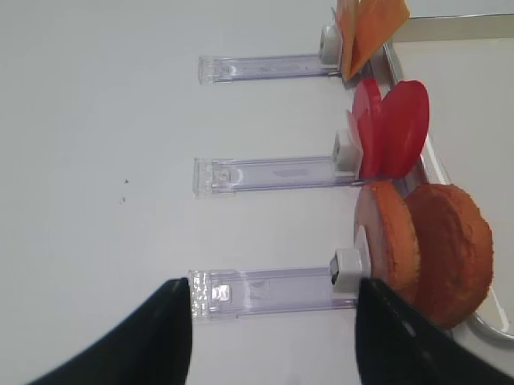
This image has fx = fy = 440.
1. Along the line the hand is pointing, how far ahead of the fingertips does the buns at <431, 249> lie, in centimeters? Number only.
14.4
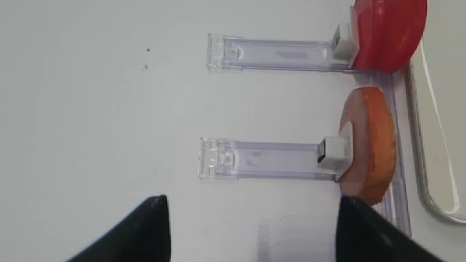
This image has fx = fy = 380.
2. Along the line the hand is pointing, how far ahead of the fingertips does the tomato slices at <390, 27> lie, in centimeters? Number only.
24.6
